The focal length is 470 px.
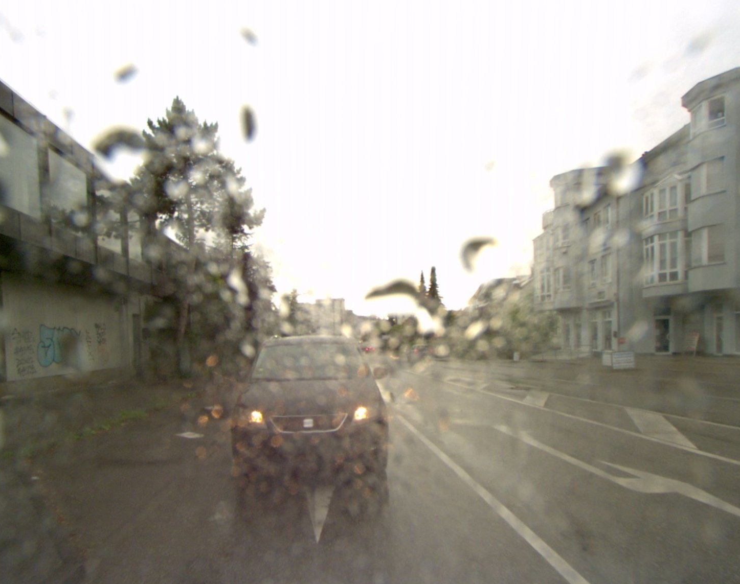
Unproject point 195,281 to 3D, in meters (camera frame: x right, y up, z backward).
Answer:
(-8.47, 0.51, -21.61)

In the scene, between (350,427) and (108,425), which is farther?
(108,425)

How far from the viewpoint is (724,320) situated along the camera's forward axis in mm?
24544

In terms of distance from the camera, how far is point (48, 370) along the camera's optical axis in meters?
12.7

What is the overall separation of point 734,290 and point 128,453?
25436 mm

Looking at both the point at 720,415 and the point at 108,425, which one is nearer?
the point at 108,425

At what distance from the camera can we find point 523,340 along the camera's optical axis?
4281cm

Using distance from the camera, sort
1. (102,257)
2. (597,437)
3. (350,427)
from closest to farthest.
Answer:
(350,427) < (597,437) < (102,257)

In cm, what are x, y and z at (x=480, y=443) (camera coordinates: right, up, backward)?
(174, -248, -758)

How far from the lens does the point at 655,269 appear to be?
27.0 metres

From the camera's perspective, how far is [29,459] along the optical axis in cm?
560

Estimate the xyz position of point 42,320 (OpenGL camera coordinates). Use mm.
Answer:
(-9743, -802, -12646)

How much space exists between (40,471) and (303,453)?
3939 mm

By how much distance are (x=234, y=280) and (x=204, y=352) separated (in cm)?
797

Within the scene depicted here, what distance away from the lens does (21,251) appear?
33.6 ft

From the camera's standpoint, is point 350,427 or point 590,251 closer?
point 350,427

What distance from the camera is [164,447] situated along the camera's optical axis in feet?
23.1

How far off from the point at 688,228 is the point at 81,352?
1058 inches

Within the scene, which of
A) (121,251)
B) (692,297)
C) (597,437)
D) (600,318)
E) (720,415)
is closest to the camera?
(597,437)

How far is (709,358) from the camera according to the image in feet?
80.1

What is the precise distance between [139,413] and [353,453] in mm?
7393

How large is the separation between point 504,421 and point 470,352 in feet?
121

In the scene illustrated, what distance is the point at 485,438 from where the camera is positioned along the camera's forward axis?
7.95 metres
